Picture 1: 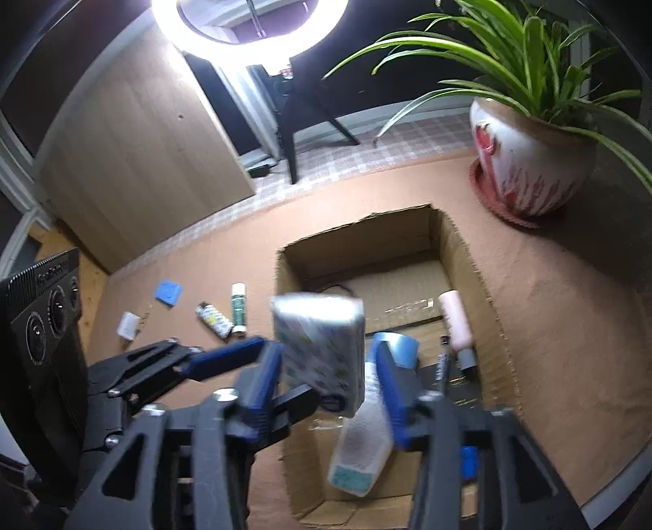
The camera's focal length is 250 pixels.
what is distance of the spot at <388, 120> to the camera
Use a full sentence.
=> In camera coordinates, the spot at <388, 120> has a depth of 44 cm.
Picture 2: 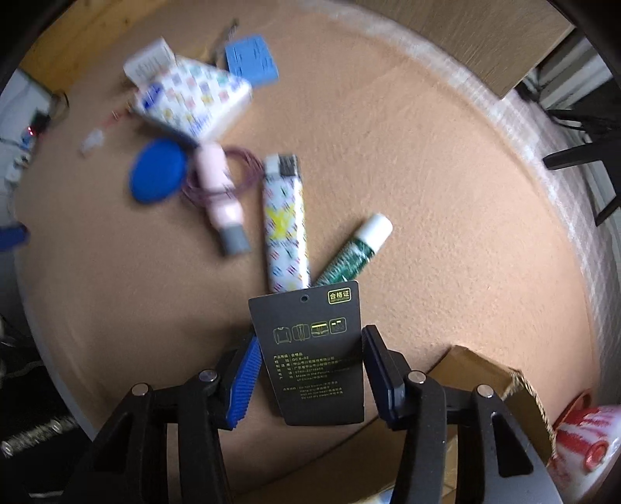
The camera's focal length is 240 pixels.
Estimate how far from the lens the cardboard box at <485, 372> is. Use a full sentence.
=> The cardboard box at <485, 372> is at a depth of 10 cm.
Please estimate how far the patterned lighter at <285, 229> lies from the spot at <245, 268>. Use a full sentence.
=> The vector from the patterned lighter at <285, 229> to the spot at <245, 268> has a length of 4 cm.
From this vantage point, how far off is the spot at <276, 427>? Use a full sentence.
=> The photo places the spot at <276, 427> at a depth of 16 cm.
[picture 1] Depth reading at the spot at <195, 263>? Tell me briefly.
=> The spot at <195, 263> sits 40 cm from the camera.
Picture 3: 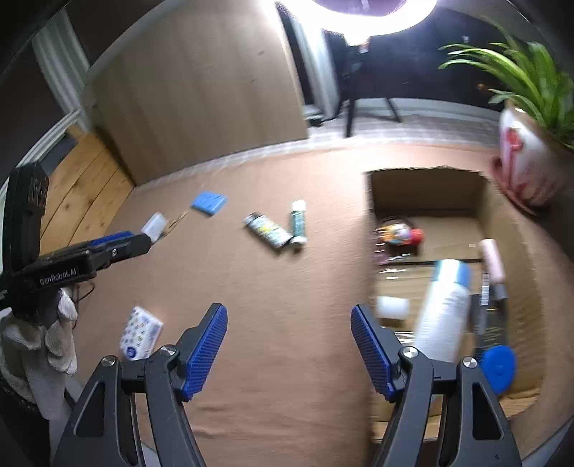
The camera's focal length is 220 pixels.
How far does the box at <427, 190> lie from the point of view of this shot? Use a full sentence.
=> The box at <427, 190> has a depth from the camera of 23 cm.
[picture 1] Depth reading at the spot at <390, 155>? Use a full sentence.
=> Relative to the camera, the spot at <390, 155> sits at a depth of 38 cm.
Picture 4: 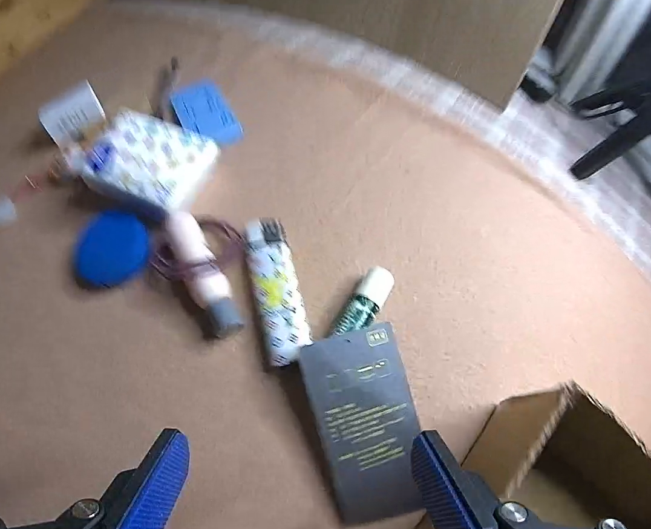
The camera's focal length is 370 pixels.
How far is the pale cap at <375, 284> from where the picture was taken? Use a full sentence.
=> The range from the camera to the pale cap at <375, 284> is 19 cm.
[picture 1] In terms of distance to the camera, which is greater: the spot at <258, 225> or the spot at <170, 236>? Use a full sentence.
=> Ranking the spot at <258, 225> and the spot at <170, 236> by depth, the farther comes out as the spot at <170, 236>.
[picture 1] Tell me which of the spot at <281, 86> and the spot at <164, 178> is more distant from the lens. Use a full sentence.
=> Between the spot at <281, 86> and the spot at <164, 178>, the greater distance from the camera belongs to the spot at <164, 178>.
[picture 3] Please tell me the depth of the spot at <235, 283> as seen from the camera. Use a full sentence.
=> The z-distance from the camera to the spot at <235, 283> is 27 cm.
